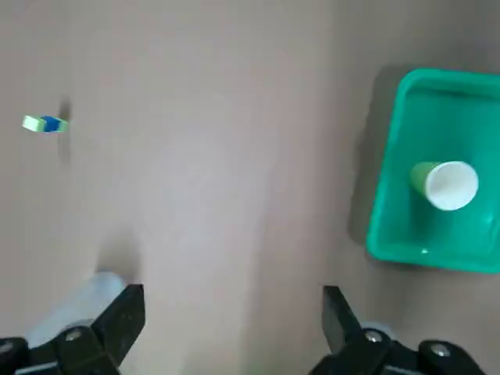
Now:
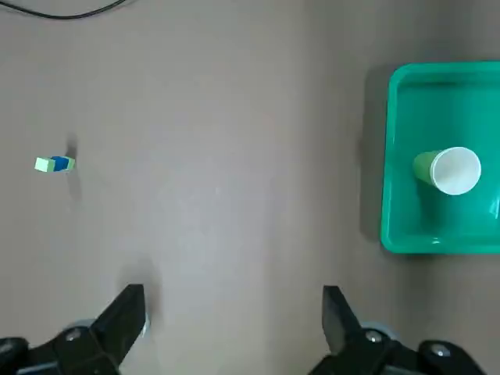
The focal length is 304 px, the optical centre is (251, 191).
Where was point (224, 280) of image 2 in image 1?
[205, 265]
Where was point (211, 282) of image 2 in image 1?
[192, 264]
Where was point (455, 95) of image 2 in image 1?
[464, 107]
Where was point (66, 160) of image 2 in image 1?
[58, 122]
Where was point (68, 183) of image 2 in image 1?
[57, 146]
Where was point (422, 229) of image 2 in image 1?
[409, 239]
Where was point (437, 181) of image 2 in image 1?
[432, 194]
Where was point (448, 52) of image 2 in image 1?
[463, 62]
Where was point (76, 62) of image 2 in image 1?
[77, 21]
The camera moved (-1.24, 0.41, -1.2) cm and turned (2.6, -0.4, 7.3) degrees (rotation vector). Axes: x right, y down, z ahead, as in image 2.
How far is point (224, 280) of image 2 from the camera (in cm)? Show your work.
Match in image 1: (205, 265)
Lens distortion: small
With the camera's turn undone = (205, 265) rotated by (-2.6, 0.4, -7.3) degrees = (217, 285)
Parallax in x = 217 - 224 = -7 px, too small to triangulate
Depth ≈ 61.6 cm
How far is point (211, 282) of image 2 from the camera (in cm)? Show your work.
Match in image 1: (192, 264)
Lens distortion: small
With the camera's turn undone = (192, 264) rotated by (-2.6, 0.4, -7.3) degrees = (204, 286)
Parallax in x = 204 - 211 = -7 px, too small to triangulate
Depth ≈ 61.8 cm
